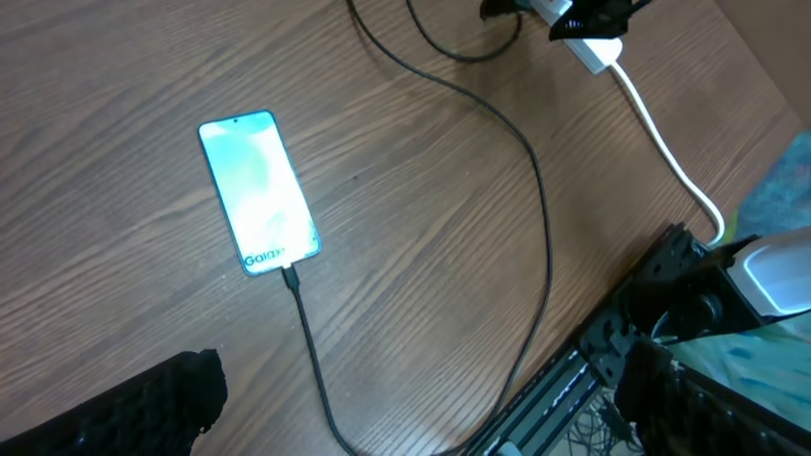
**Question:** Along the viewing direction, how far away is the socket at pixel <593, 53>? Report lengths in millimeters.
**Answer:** 565mm.

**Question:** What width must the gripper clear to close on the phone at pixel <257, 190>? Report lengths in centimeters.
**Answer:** Probably around 7cm.

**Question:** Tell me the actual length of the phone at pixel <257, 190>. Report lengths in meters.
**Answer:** Looks like 0.16m.

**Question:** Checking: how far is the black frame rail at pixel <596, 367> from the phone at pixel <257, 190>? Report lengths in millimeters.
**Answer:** The distance is about 409mm.

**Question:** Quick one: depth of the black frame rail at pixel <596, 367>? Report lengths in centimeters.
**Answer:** Its depth is about 46cm.

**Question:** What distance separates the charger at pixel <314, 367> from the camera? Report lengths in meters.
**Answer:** Roughly 0.39m.

